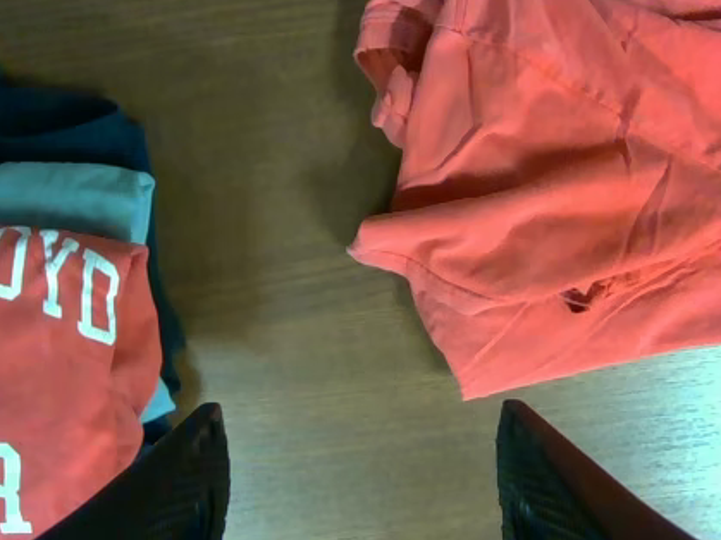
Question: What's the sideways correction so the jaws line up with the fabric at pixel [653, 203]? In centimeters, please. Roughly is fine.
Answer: The left/right gap between the gripper fingers and the fabric at pixel [653, 203] measures 17 centimeters right.

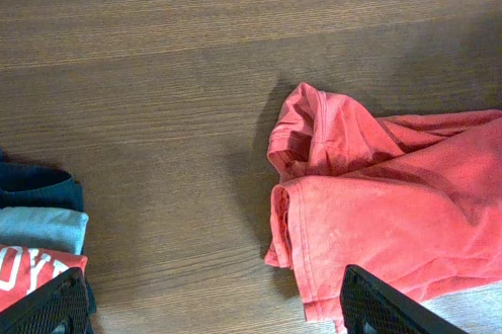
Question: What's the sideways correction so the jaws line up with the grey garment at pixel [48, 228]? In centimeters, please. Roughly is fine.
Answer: The left/right gap between the gripper fingers and the grey garment at pixel [48, 228] measures 16 centimeters left.

